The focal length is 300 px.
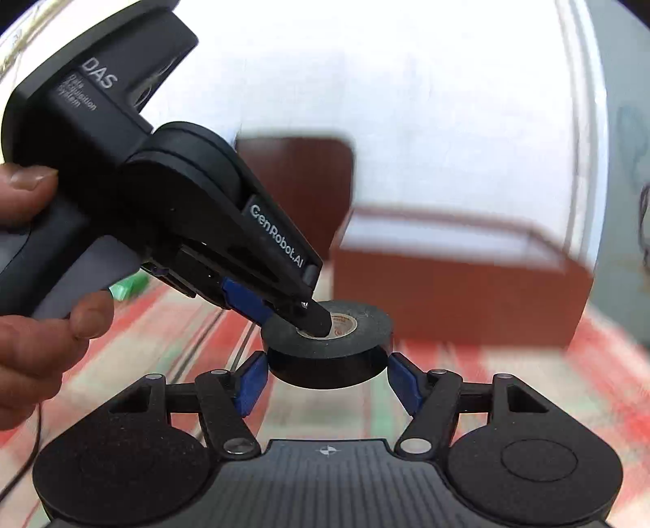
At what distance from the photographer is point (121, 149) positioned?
0.069 meters

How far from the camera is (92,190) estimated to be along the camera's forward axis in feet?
0.242

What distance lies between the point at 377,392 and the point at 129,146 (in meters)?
0.235

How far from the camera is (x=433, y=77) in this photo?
0.438 metres

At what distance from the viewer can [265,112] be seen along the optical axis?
48.1 cm

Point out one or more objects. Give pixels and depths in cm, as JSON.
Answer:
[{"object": "black tape roll", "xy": [329, 359], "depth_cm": 12.1}, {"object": "green box", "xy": [128, 286], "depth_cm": 37.6}]

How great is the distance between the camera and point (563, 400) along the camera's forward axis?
20.2 centimetres

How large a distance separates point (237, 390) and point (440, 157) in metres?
0.535

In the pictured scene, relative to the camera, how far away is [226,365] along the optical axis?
265mm

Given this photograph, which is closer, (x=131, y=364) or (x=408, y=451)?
(x=408, y=451)

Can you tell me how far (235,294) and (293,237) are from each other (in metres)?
0.084

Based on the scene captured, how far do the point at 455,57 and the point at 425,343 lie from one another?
52.8cm

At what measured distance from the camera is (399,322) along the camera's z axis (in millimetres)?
294

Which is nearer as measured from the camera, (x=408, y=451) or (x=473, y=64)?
(x=408, y=451)

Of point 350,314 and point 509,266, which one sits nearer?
point 350,314

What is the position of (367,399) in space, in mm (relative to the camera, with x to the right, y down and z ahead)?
(30, 91, 229)

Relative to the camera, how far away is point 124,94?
6.5cm

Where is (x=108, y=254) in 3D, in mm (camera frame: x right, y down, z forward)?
(-81, -11, 88)
